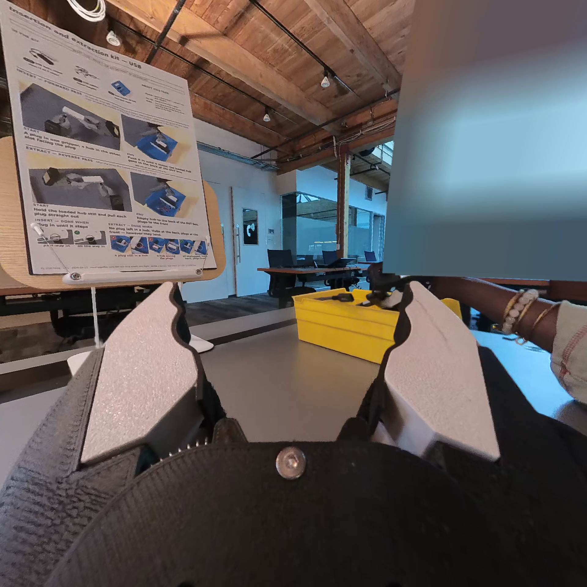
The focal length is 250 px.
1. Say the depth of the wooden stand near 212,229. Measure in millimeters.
556 millimetres.
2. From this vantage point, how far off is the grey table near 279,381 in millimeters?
380 millimetres.
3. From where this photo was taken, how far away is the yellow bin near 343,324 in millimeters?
470 millimetres.
